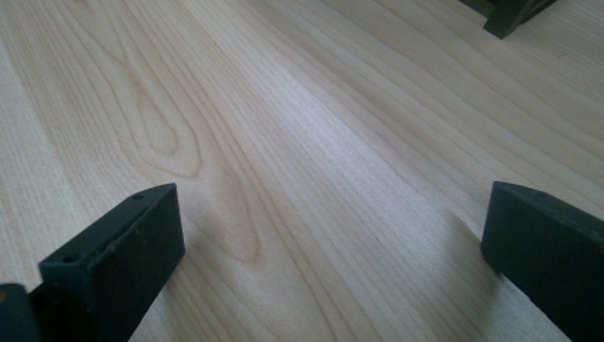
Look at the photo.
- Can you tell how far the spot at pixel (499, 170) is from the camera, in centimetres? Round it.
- approximately 11 centimetres
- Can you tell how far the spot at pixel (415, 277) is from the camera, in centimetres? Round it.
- approximately 9 centimetres
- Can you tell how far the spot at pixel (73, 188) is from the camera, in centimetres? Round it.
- approximately 10 centimetres
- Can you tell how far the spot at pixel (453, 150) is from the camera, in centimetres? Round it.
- approximately 11 centimetres
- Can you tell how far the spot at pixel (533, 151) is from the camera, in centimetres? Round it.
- approximately 11 centimetres
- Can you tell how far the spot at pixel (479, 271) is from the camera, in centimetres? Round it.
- approximately 9 centimetres
